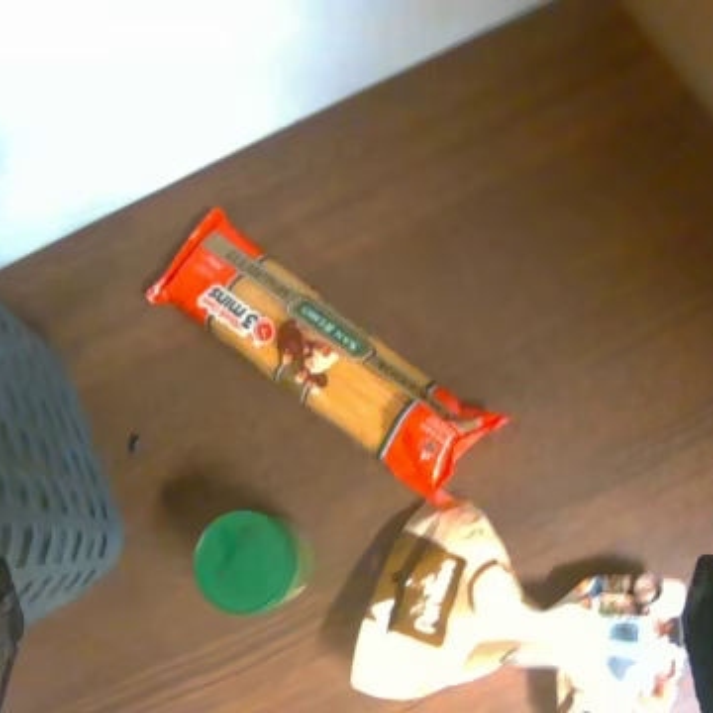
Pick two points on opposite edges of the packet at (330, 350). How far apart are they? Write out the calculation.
True size ≈ 7.2 cm
Opposite edges: (297, 396), (351, 322)
Apparent size = √((351 - 297)² + (396 - 322)²) = 92 px
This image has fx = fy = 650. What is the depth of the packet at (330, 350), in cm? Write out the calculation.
Depth = focal length × true size / apparent size = 650 × 7.2 / 92 = 50.9 cm
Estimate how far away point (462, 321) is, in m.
0.538
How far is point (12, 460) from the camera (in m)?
0.352
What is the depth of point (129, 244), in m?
0.599
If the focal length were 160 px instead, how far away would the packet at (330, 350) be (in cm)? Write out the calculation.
Depth = focal length × true size / apparent size = 160 × 7.2 / 92 = 12.5 cm
